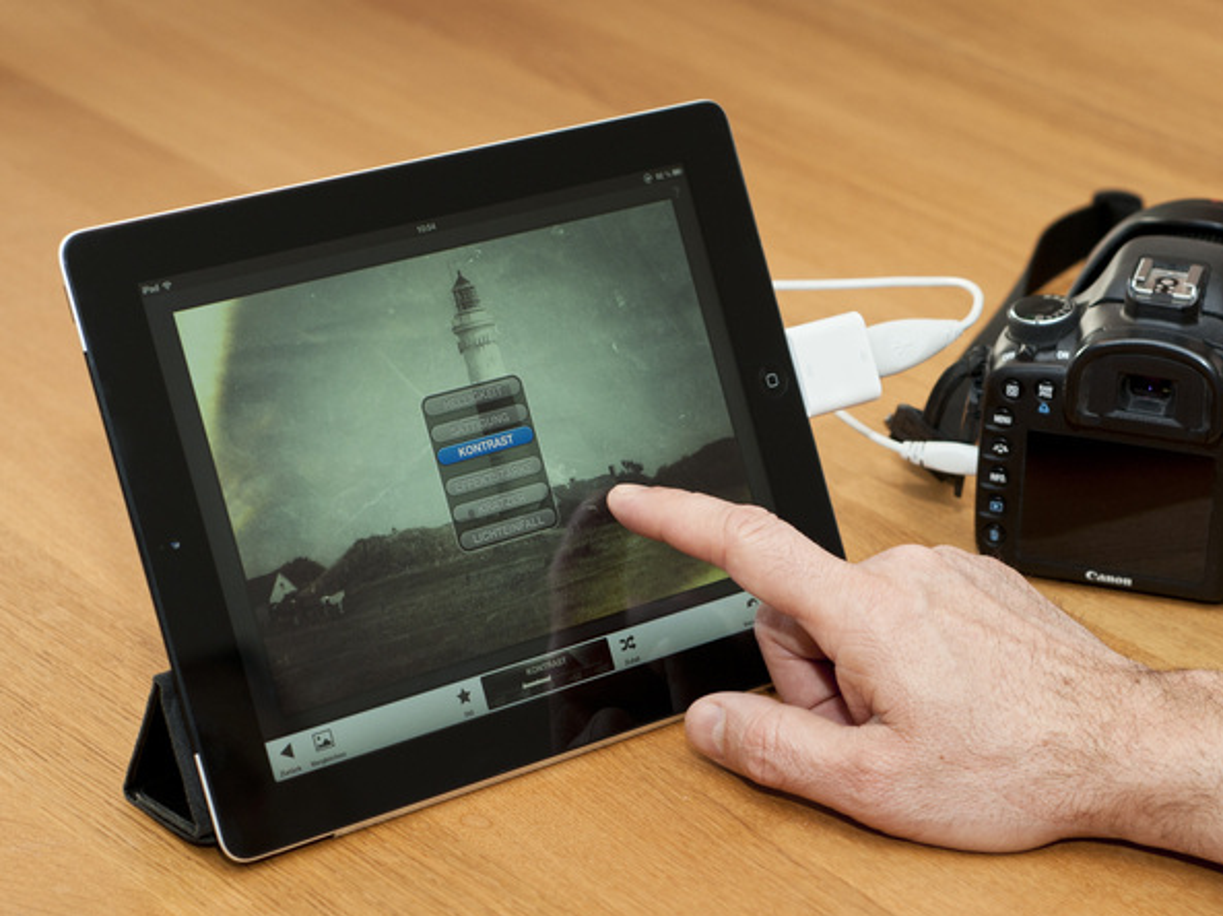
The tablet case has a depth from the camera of 82.0 centimetres.
